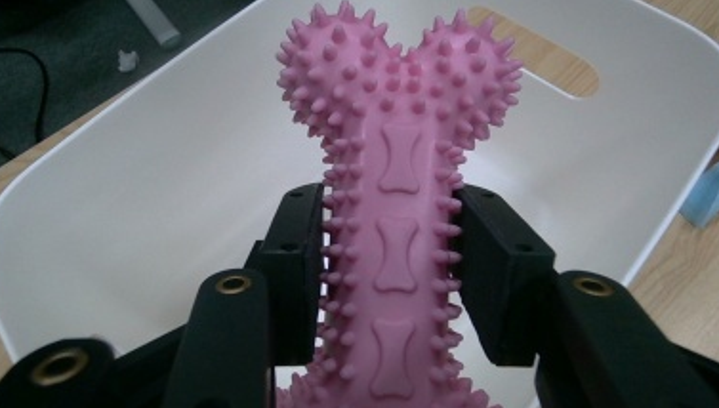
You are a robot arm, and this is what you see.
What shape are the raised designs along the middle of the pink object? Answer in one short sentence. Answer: They are shaped like little bones.
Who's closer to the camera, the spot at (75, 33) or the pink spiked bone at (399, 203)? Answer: The pink spiked bone at (399, 203).
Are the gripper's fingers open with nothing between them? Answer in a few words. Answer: No, something is between them.
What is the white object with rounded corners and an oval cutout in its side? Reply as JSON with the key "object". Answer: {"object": "plastic bin"}
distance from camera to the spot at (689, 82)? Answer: ~17.4cm.
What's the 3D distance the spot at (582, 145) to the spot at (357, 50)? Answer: ~20.4cm.
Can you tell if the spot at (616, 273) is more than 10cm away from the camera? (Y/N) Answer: Y.
